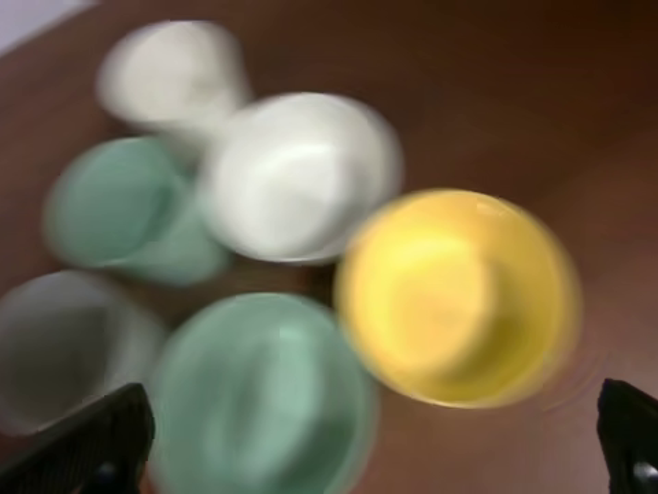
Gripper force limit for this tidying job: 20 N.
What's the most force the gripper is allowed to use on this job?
The gripper force limit is 20 N.
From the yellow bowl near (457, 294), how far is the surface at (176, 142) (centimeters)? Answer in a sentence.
As the crow flies, the yellow bowl near (457, 294) to the surface at (176, 142) is 20.1 cm.
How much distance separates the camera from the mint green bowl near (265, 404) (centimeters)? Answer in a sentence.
The camera is separated from the mint green bowl near (265, 404) by 28.0 cm.
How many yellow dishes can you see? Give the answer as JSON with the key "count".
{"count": 1}
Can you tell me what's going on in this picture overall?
Several bowls and cups in yellow, white, green and grey are grouped together on a dark brown surface. The picture is quite blurry, and dark gripper fingers show at the lower left and right edges.
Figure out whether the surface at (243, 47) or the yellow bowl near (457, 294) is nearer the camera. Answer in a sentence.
Between the yellow bowl near (457, 294) and the surface at (243, 47), the lens is nearest to the yellow bowl near (457, 294).
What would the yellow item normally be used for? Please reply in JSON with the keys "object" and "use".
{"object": "yellow bowl", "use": "holding or serving food"}
